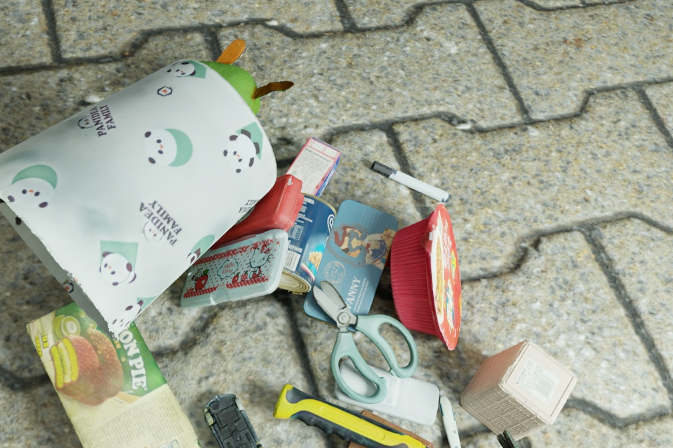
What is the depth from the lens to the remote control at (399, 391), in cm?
79.8
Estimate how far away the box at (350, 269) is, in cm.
82.9
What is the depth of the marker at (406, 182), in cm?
95.0
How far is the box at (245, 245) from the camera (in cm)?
77.6
